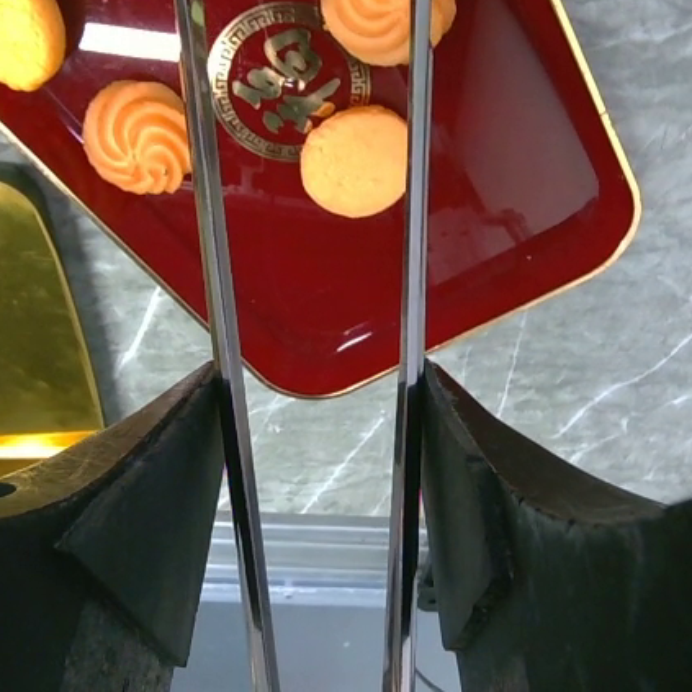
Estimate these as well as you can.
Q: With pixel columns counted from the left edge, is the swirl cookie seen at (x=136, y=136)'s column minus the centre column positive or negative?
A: Negative
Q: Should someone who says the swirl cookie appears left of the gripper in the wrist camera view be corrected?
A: No
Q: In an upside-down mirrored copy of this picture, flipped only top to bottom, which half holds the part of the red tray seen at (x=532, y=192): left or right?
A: Right
